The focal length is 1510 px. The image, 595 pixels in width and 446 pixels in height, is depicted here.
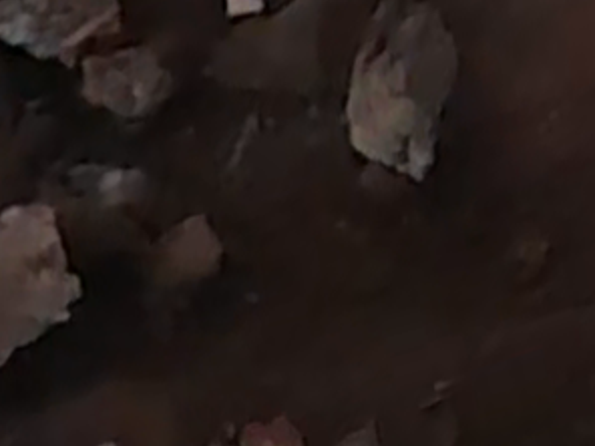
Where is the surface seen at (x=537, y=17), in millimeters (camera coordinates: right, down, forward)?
(82, -70, 518)

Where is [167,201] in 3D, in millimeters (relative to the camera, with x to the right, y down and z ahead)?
(-43, -7, 504)

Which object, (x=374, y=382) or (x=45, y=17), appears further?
(x=45, y=17)

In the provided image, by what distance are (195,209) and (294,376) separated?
0.243ft

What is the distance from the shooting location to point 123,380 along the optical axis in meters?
0.465

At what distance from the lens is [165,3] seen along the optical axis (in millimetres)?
531

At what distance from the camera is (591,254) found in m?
0.487

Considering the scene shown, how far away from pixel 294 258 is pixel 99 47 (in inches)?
3.81

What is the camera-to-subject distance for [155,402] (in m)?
0.459

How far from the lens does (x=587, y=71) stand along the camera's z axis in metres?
0.510

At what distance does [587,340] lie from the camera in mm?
456

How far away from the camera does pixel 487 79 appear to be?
508 millimetres

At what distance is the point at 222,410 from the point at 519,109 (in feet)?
0.470

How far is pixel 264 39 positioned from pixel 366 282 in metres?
0.095

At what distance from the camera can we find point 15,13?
0.506 meters

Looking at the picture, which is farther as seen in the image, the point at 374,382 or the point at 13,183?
the point at 13,183

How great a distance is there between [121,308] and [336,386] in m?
0.077

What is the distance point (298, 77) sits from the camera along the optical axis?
20.26 inches

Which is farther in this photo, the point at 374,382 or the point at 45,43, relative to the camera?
the point at 45,43

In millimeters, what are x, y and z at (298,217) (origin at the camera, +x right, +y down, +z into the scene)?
(0, -2, 501)
